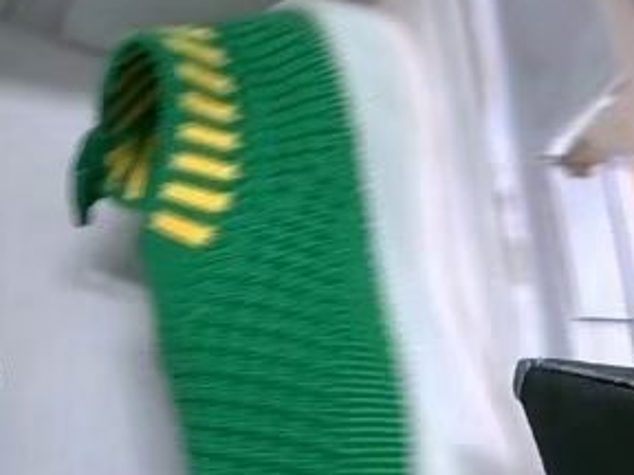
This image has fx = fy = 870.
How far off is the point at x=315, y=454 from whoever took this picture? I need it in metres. Approximately 0.131 m.
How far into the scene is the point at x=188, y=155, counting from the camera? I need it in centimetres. Roughly 14.6 cm.
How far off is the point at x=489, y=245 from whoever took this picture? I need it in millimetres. Estimated at 176 mm.
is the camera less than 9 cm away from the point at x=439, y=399 No
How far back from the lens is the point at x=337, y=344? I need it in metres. Around 0.139 m.
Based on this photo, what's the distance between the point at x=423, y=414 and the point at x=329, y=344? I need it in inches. approx 0.7 in
